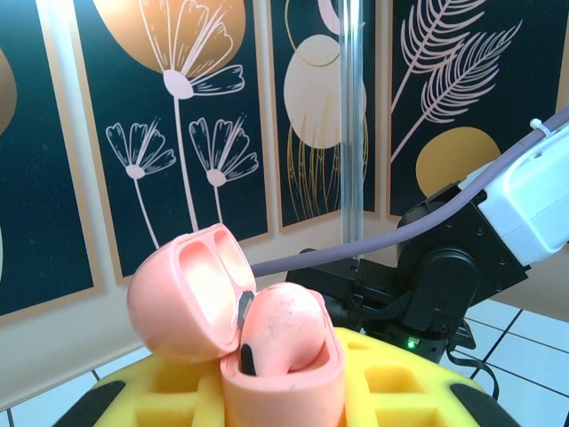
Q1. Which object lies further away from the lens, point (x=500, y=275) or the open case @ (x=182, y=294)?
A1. point (x=500, y=275)

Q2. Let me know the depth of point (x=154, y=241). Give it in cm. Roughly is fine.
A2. 59

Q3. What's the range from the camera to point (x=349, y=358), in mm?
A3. 72

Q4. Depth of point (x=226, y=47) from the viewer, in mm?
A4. 626

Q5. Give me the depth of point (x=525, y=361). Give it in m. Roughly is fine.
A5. 0.48

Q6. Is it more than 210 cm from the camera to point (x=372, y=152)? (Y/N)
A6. N.

